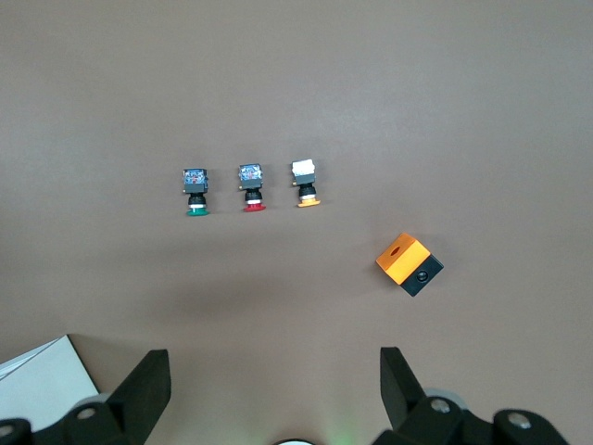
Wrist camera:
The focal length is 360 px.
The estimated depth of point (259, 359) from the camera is 677 mm.
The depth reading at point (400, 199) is 632 mm.
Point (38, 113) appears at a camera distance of 606 mm.
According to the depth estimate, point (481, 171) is 624 mm from the camera.
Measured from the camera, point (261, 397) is 689 mm away.
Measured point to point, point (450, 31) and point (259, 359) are 666 mm apart.
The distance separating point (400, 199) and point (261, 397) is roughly 457 mm.
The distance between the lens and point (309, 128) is 614 mm.
